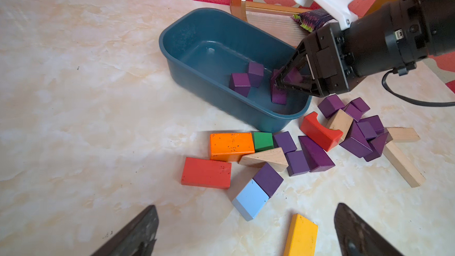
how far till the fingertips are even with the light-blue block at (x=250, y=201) 2.9 inches.
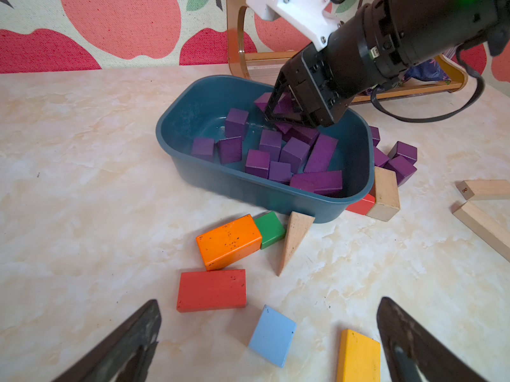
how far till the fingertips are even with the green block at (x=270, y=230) 4.9 inches.
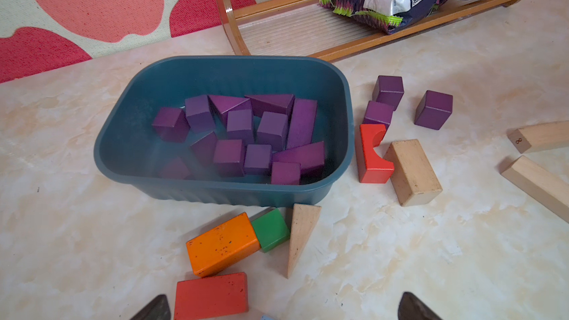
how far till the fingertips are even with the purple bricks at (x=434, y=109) 8.0 inches.
